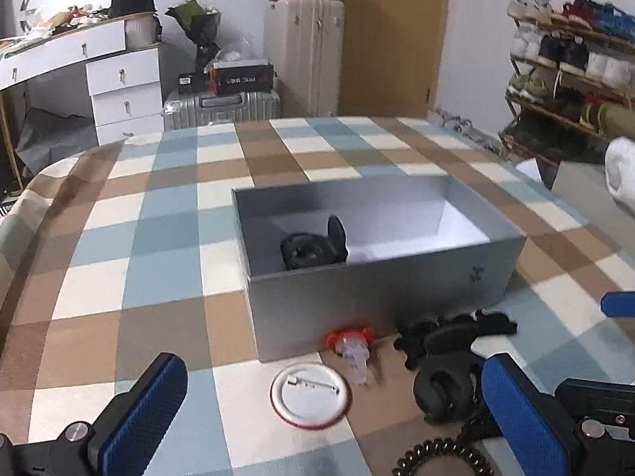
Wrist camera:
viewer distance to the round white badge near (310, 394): 0.179 m.
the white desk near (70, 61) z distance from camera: 0.966 m.
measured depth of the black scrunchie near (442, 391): 0.164 m.
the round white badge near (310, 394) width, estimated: 0.044 m.
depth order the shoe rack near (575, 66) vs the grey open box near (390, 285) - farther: The shoe rack.
